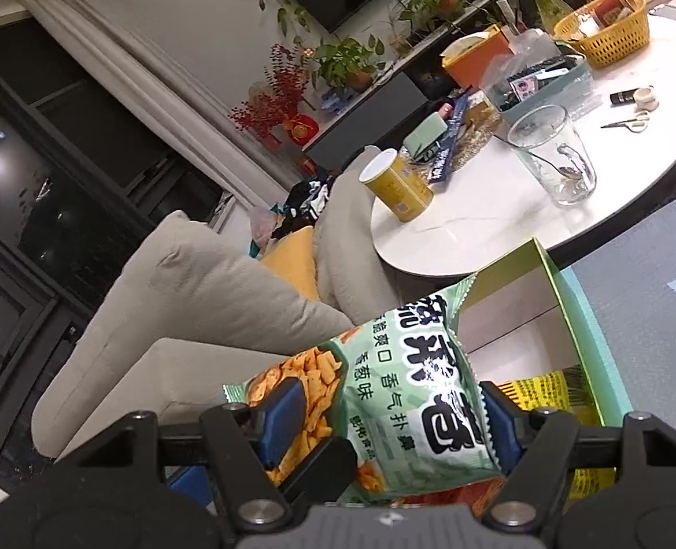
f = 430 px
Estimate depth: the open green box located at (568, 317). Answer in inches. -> 8.1
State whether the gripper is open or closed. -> Partly open, holding a snack bag
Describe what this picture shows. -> A gripper holds a green snack bag with Chinese writing near an open box, with a beige sofa, a cluttered white round table and houseplants in a living room behind it.
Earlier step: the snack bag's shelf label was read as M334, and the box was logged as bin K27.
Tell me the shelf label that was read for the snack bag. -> The snack bag's shelf label was read as M334.
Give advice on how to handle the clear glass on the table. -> Grip it gently and keep it upright, since it could break and there is something inside it.
